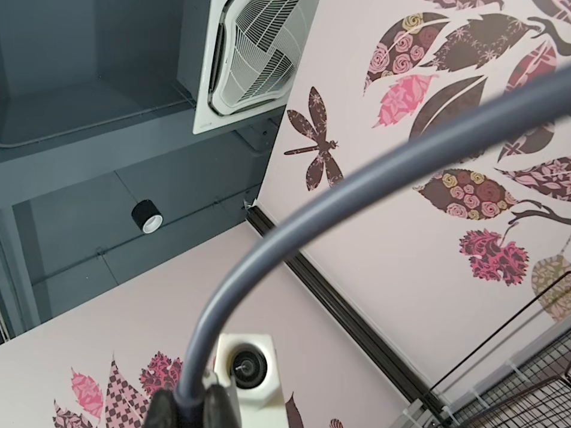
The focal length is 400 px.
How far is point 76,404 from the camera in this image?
63.4 centimetres

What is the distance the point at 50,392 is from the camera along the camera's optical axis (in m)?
0.63

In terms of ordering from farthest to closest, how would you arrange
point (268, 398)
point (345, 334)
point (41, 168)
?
1. point (41, 168)
2. point (345, 334)
3. point (268, 398)

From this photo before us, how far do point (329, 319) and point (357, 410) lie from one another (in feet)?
0.55

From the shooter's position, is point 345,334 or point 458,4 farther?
point 345,334

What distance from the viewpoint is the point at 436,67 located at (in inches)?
24.71

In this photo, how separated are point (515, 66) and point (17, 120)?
249.1 centimetres

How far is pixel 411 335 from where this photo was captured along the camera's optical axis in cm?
82.8

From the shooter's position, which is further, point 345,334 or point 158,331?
point 345,334

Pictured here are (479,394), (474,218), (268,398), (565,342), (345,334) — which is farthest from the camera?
(345,334)

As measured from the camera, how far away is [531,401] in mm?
690

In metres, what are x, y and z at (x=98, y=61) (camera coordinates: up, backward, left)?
(0.993, -2.528, 1.302)

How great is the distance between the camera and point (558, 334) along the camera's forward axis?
614 mm

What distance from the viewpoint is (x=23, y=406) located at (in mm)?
602

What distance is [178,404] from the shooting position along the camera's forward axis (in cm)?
8.7

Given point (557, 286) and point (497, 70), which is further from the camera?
point (557, 286)

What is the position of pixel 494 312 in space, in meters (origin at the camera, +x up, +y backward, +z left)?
(-0.132, -0.704, -0.296)

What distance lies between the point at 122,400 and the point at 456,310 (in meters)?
0.57

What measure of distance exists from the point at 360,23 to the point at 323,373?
58.9 centimetres

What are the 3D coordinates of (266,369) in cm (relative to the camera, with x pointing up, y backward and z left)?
(-7.6, -22.2, 1.3)

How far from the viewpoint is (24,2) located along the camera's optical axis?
1971mm

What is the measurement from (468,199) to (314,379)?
401 millimetres

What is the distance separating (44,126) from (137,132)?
0.58 meters
